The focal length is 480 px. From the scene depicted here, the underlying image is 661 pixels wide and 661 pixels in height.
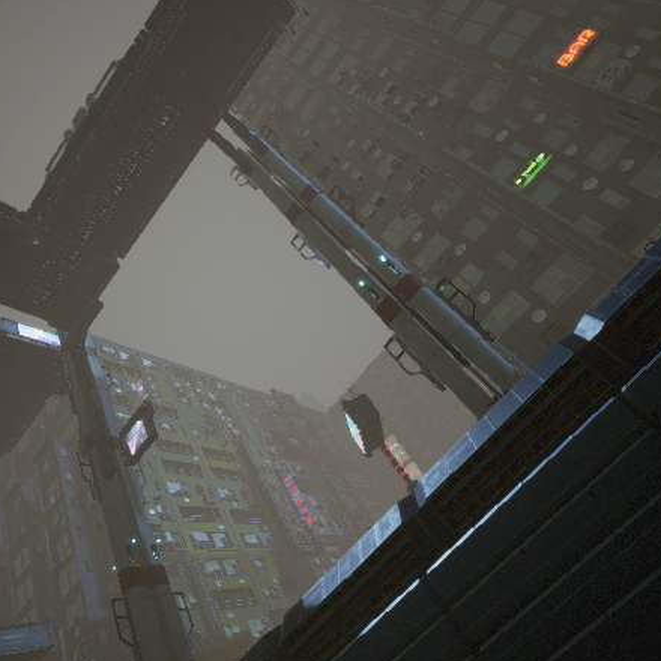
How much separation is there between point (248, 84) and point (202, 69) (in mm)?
16552

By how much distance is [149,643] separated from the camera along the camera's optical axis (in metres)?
19.8

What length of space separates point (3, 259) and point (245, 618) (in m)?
31.7

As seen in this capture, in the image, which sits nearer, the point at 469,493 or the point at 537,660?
the point at 537,660

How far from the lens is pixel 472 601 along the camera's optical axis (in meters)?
9.69

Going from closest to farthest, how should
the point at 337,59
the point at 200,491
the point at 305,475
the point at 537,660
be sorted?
the point at 537,660
the point at 337,59
the point at 200,491
the point at 305,475

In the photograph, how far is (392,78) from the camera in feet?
110

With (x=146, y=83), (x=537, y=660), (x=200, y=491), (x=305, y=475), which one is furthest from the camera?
(x=305, y=475)

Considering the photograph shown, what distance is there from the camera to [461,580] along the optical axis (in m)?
9.99

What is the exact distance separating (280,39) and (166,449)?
40.0m

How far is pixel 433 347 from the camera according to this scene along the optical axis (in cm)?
1769

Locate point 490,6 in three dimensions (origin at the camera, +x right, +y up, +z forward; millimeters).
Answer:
(9722, 19178, 30323)

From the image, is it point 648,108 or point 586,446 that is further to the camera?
point 648,108

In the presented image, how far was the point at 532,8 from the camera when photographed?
98.6ft

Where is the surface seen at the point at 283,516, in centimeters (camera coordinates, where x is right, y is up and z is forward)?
(-501, -2014, 5048)

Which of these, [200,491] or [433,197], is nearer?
[433,197]

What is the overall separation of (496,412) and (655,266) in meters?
4.87

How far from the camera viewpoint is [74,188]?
3054cm

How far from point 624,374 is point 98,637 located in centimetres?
3860

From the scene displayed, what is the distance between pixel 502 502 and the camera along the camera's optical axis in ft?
33.1

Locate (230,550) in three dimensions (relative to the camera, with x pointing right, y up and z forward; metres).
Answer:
(-9.24, -20.67, 43.77)

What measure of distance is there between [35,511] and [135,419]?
26.4 meters

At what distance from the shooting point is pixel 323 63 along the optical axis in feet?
130
